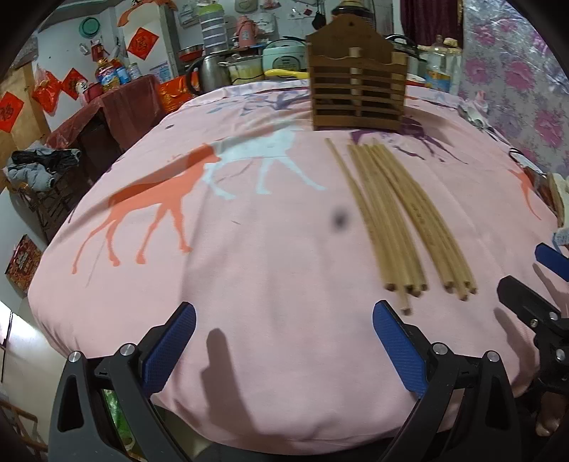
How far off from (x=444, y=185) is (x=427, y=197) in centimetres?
4.3

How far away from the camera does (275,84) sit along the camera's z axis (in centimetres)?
51.5

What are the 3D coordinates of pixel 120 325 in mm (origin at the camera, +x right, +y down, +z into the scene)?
(-124, 62, 120)

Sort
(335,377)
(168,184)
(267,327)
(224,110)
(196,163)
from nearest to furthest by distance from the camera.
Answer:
(335,377) → (267,327) → (168,184) → (196,163) → (224,110)

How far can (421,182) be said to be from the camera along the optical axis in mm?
195

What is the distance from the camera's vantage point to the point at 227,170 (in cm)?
23.5

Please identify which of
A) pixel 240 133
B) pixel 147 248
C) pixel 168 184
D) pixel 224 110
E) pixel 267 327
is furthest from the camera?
pixel 224 110

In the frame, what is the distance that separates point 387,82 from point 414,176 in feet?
0.507

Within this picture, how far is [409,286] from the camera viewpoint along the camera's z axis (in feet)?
0.412

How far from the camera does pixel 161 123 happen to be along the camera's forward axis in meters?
0.457

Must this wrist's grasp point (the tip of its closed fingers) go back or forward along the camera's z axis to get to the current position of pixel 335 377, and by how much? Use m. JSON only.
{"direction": "back", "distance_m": 0.034}

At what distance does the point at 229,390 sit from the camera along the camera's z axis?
3.76 inches

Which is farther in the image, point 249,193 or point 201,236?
point 249,193

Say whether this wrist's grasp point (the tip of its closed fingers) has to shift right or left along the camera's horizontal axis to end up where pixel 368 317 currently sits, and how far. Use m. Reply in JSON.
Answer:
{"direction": "right", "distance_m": 0.049}

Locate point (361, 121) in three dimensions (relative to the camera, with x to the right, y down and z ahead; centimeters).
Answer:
(11.3, -17.9, 27.5)

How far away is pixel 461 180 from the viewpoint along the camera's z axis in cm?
19.3

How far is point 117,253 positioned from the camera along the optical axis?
168 millimetres

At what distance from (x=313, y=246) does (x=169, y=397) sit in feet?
0.463

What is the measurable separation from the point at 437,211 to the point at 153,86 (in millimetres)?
2295

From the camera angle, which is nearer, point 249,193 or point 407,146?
point 249,193

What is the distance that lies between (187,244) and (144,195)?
12.4 centimetres

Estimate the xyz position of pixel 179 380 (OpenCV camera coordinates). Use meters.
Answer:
(-0.062, 0.081, 0.097)

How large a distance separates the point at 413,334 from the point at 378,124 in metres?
0.307

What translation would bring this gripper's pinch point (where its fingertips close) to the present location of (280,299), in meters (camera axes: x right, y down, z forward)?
(-0.003, 0.000, 0.000)

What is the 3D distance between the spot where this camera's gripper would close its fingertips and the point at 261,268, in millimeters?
28

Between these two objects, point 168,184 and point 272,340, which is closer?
point 272,340

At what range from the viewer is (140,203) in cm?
21.5
